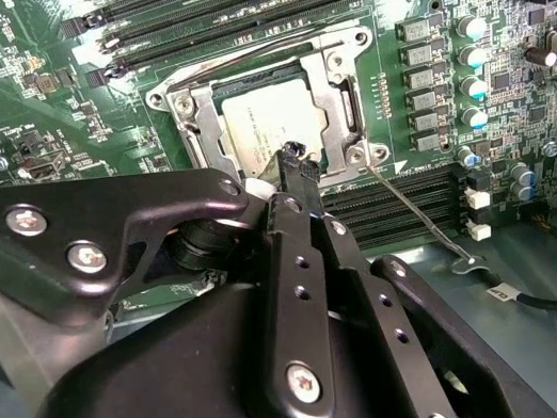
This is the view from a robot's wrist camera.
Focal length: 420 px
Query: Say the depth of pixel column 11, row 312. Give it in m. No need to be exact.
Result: 0.07 metres.
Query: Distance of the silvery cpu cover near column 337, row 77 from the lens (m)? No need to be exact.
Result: Its depth is about 0.19 metres.
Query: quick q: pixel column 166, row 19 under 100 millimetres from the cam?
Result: No.
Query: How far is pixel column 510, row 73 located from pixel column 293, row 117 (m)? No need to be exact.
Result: approx 0.10 metres
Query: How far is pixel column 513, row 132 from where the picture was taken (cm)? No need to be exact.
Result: The depth is 21 centimetres.
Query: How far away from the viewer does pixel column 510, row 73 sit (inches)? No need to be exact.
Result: I'd say 8 inches.
